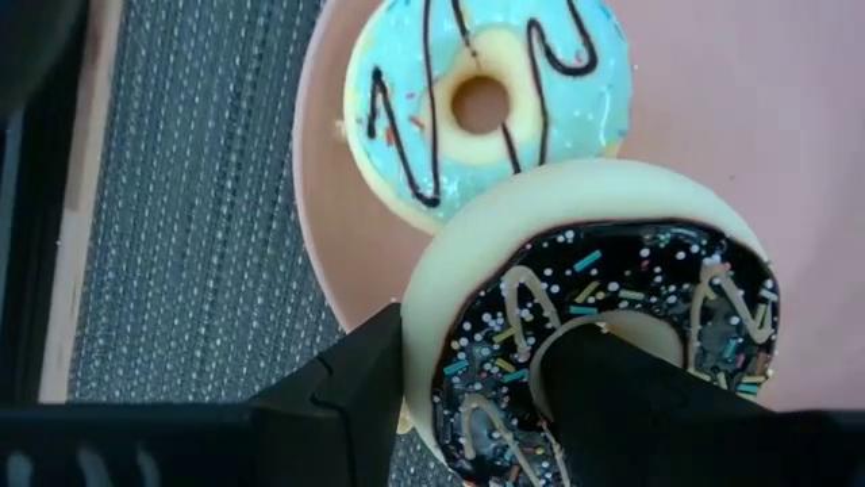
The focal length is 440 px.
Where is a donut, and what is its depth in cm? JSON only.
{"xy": [599, 242], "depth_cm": 8.0}
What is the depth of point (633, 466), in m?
0.064
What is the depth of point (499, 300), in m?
0.082
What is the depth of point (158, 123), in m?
0.177
